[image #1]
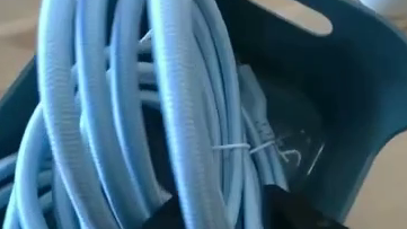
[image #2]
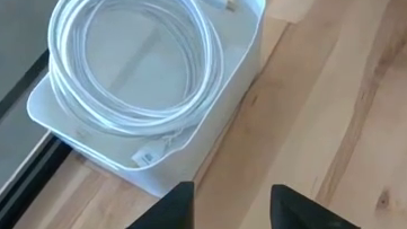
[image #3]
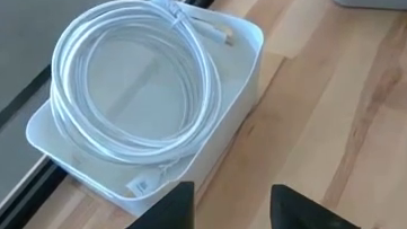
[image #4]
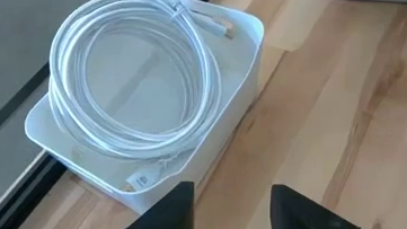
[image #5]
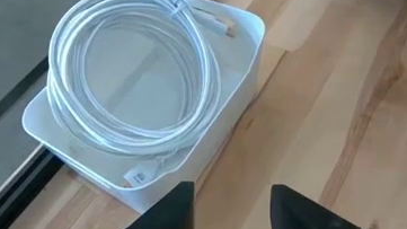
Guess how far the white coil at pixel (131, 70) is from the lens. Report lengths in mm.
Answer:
391
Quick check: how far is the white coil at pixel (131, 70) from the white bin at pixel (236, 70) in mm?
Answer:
118
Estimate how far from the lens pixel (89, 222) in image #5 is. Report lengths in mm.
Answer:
334
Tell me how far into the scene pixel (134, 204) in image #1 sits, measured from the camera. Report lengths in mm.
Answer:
88
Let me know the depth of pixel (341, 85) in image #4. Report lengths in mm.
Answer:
376
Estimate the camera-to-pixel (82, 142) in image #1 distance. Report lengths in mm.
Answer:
84
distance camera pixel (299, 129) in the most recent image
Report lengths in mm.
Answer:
355
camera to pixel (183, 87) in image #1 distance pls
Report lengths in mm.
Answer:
75
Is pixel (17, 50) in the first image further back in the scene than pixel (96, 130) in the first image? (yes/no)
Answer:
Yes
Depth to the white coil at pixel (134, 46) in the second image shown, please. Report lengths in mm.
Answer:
388
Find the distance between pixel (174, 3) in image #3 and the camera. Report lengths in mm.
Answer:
336
